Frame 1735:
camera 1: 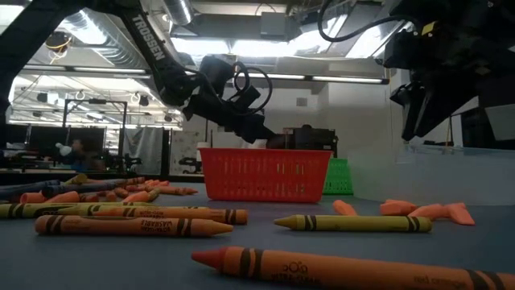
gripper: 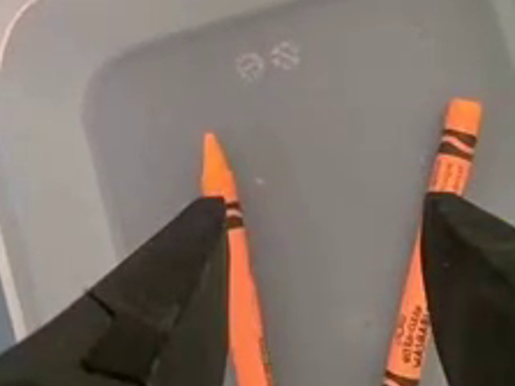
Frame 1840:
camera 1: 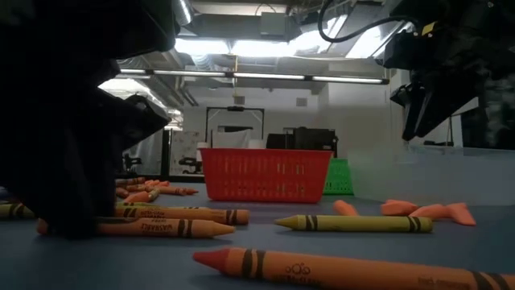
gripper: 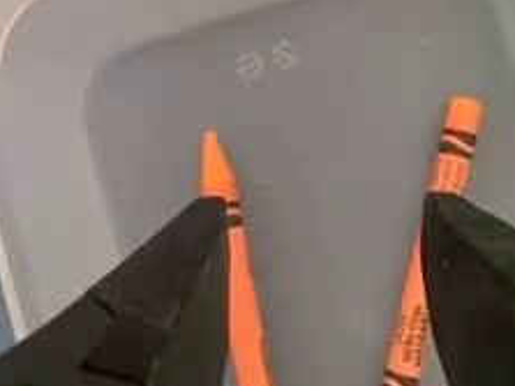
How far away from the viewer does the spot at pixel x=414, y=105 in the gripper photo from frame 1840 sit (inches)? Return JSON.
{"estimate_in": 7.6}
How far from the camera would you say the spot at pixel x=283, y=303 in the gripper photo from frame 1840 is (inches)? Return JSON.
{"estimate_in": 7.6}
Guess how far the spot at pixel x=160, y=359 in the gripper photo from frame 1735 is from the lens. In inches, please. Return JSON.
{"estimate_in": 2.5}
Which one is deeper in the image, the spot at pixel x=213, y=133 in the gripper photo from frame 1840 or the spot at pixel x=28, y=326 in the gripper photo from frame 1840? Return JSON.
{"estimate": "spot at pixel x=213, y=133 in the gripper photo from frame 1840"}
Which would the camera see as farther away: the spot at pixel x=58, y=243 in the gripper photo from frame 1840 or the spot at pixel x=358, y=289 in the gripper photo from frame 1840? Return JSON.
{"estimate": "spot at pixel x=358, y=289 in the gripper photo from frame 1840"}
